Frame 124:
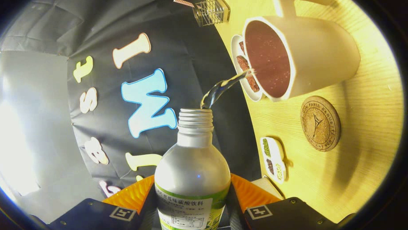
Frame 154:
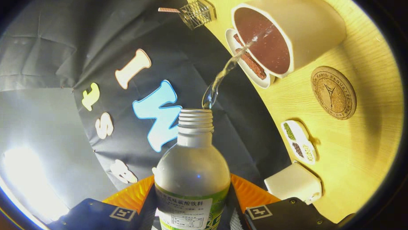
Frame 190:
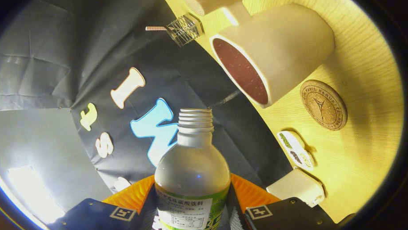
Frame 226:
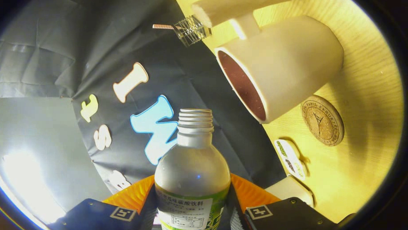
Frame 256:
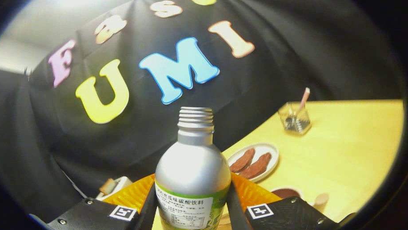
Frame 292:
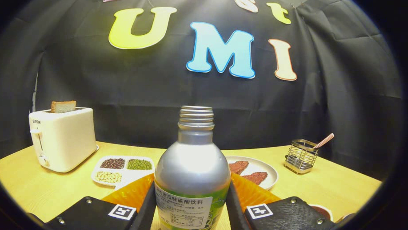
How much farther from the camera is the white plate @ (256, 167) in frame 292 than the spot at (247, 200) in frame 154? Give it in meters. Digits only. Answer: 0.288
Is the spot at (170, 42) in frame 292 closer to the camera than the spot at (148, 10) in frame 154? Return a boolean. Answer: true
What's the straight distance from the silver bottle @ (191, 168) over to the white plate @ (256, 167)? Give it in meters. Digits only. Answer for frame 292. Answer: 0.350
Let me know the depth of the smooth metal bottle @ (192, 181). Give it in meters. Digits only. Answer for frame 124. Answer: 0.087
